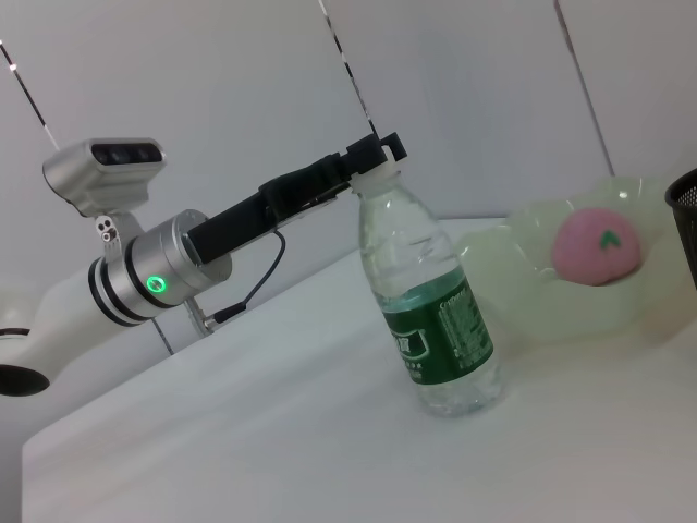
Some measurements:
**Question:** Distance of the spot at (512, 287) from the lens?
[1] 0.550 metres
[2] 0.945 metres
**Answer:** 1

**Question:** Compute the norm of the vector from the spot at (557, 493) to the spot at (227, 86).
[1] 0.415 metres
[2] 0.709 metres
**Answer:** 2

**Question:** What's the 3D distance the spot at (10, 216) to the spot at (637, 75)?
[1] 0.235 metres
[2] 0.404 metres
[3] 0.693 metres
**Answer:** 3

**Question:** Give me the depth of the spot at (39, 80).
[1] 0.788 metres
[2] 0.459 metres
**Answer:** 1

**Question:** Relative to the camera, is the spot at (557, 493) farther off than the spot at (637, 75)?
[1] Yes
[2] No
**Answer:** 2

